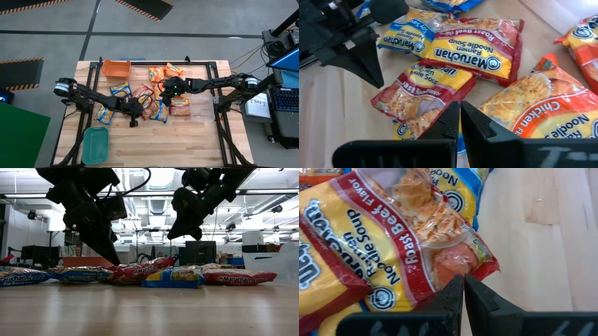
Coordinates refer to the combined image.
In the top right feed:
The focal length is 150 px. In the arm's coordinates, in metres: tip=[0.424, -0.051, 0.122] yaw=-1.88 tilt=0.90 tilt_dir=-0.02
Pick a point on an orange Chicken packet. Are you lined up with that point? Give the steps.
Orange Chicken packet: at (542, 105)
Where the gripper would land, going straight down: (484, 136)
Gap right in the picture ≈ 0.071 m
Gap up in the picture ≈ 0.024 m
Picture right, in the arm's axes = (cos(yaw), sin(yaw)) = (cos(-1.88), sin(-1.88)) = (-0.304, -0.953)
Picture up, in the arm's axes = (-sin(yaw), cos(yaw)) = (0.953, -0.304)
Move = gap right × picture right + gap up × picture up = 0.071 × (-0.304, -0.953) + 0.024 × (0.953, -0.304) = (0.001, -0.075) m
New position = tip + move = (0.424, -0.051) + (0.001, -0.075) = (0.425, -0.126) m
Distance to move = √(0.001² + (-0.075)²) = 0.075 m
Lined up (within 0.02 m)? 0.075 ≥ 0.02, so no
